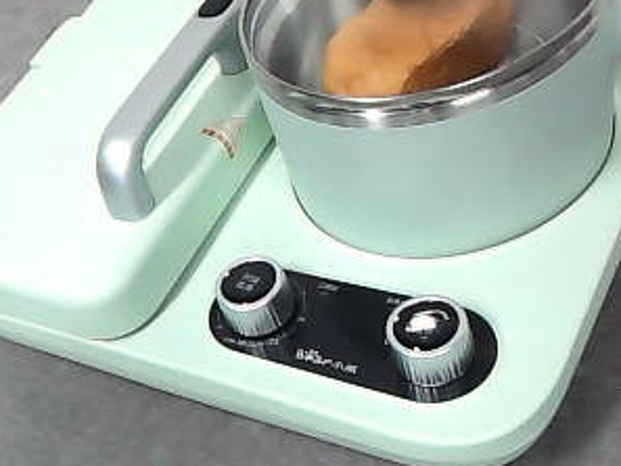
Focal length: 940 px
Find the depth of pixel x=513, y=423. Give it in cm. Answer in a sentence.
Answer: Pixel x=513, y=423 lies at roughly 37.0 cm from the camera.
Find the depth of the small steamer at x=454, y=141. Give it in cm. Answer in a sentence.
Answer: The small steamer at x=454, y=141 lies at roughly 38.6 cm from the camera.
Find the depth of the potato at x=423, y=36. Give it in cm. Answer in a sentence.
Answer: The potato at x=423, y=36 lies at roughly 41.8 cm from the camera.
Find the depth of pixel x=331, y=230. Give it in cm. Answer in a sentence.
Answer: Pixel x=331, y=230 lies at roughly 45.6 cm from the camera.
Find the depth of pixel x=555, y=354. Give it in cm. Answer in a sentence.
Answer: Pixel x=555, y=354 lies at roughly 38.7 cm from the camera.
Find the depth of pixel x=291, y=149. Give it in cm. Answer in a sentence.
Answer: Pixel x=291, y=149 lies at roughly 43.2 cm from the camera.
